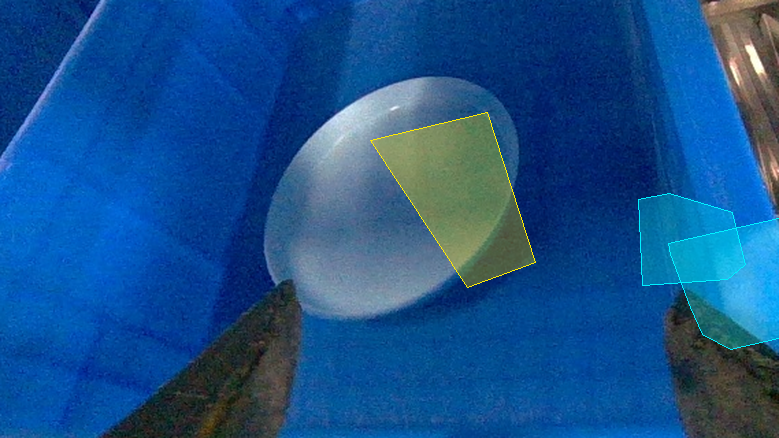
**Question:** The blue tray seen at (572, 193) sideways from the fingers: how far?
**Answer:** right 7.4 cm

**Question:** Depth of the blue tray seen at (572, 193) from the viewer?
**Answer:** around 33.4 cm

